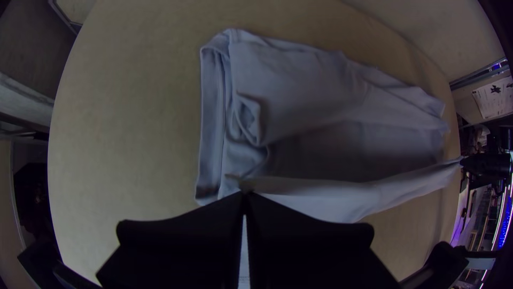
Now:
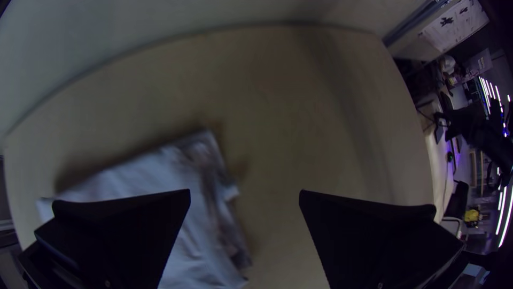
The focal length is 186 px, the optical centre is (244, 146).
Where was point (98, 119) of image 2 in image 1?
[294, 19]
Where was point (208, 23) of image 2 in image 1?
[368, 14]
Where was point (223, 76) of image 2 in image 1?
[380, 51]
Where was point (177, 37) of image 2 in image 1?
[348, 9]
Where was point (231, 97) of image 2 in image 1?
[385, 66]
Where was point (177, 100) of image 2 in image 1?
[358, 47]
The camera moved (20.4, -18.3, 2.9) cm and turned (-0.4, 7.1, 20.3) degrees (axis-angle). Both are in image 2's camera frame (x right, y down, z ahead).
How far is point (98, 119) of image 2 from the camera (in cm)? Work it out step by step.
Match in image 1: (294, 19)
Lens distortion: too large to triangulate
Estimated depth ~ 22.2 cm
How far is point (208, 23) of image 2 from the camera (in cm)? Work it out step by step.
Match in image 1: (368, 14)
Lens distortion: too large to triangulate
Estimated depth ~ 28.8 cm
